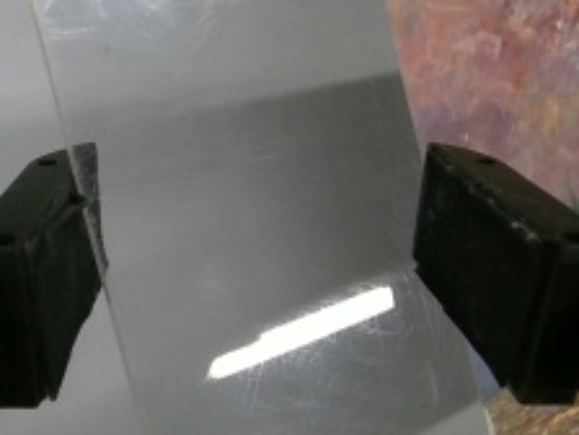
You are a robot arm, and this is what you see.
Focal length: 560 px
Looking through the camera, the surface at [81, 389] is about 14.9cm away.
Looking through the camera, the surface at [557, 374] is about 8.6cm away.
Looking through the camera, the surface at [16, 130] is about 14.6cm away.
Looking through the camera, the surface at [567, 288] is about 8.1cm away.
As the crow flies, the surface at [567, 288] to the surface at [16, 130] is 13.4cm.
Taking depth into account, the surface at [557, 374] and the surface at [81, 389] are 11.6cm apart.
